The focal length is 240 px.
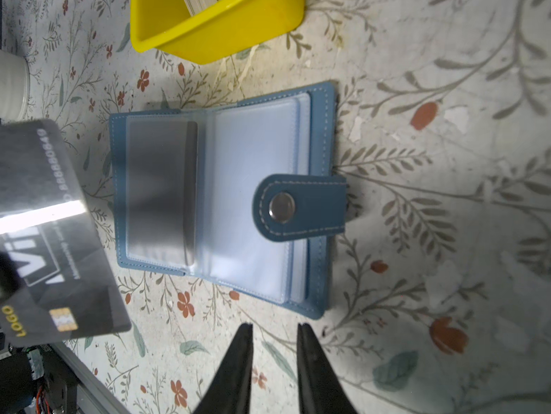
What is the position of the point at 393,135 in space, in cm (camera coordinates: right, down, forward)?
(5.0, -2.8, 10.0)

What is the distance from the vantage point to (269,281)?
0.122 m

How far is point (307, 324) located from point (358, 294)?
0.102 ft

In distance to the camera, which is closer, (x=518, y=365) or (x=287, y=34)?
(x=518, y=365)

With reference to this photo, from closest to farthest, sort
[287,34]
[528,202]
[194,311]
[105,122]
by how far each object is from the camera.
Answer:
1. [528,202]
2. [287,34]
3. [194,311]
4. [105,122]

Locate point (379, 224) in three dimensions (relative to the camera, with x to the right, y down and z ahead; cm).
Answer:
(4.6, 0.7, 10.4)

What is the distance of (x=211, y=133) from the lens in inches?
5.61

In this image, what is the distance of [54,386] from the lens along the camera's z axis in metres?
0.285

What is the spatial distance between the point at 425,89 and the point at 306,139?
0.051 m

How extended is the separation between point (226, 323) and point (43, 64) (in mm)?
406

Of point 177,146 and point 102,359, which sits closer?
point 177,146

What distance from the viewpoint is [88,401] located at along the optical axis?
0.260m

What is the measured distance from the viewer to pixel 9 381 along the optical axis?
291mm

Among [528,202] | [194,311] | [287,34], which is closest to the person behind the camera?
[528,202]

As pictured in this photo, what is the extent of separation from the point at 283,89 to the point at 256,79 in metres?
0.020

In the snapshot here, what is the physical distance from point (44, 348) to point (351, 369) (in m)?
0.408

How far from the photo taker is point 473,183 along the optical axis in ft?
0.285

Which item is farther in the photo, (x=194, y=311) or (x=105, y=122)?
(x=105, y=122)

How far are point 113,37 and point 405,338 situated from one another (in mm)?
309

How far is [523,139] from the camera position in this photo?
0.261ft

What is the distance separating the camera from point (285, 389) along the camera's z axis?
0.131m

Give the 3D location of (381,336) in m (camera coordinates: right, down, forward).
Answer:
(0.046, 0.053, 0.104)

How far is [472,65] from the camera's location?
8.6cm
